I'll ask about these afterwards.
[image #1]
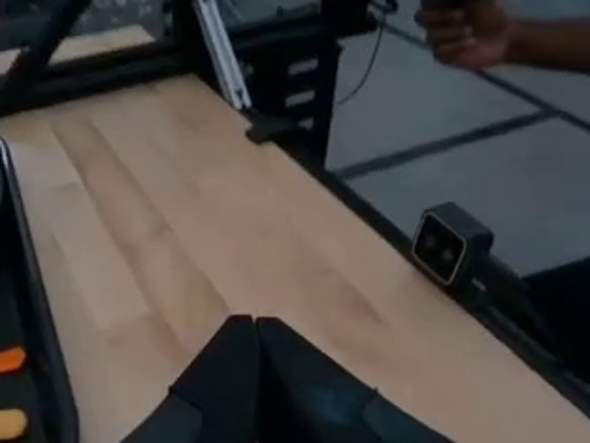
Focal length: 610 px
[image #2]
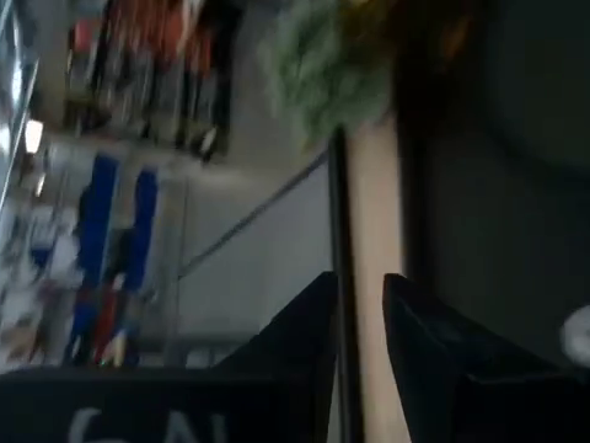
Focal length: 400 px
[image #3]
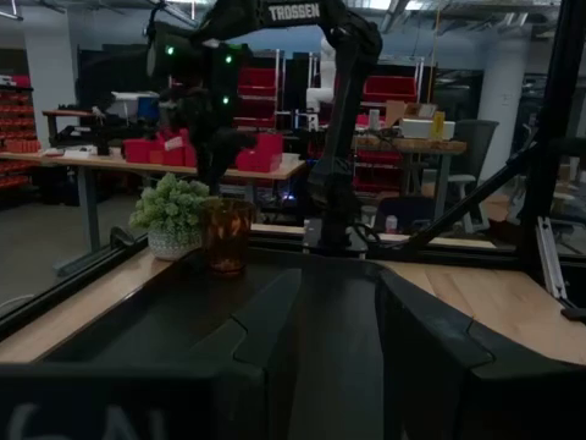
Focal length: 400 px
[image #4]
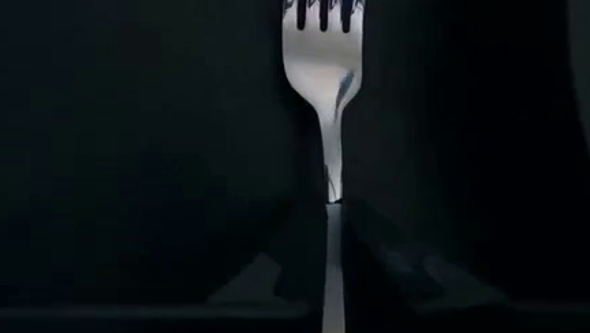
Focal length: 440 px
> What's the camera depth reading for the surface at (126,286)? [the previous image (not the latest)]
622 mm.
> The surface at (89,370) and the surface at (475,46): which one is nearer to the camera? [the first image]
The surface at (89,370).
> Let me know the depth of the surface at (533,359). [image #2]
58 mm.
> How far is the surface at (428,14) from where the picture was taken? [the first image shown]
713 mm.
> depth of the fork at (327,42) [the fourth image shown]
113 mm.
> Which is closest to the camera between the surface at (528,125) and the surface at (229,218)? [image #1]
The surface at (229,218).
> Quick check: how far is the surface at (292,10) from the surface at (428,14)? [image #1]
220 mm.
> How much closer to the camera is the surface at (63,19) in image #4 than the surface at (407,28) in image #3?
4600 mm.
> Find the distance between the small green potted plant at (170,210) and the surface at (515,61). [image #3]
5144 mm.
